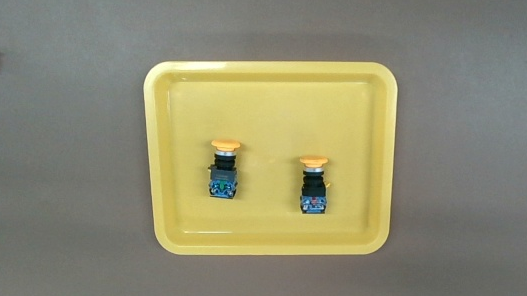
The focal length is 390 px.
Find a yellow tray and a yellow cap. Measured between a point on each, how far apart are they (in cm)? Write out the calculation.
Yellow tray: pixel (288, 111), depth ≈ 54.0 cm
Yellow cap: pixel (224, 145), depth ≈ 51.9 cm
Gap across the image ≈ 9.9 cm
Depth gap = 54.0 - 51.9 = 2.1 cm
Total distance = √(gap across the image² + depth gap²) = √(9.9² + 2.1²) = 10.1 cm
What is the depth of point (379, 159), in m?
0.541
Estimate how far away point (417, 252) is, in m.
0.585
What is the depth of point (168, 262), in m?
0.585
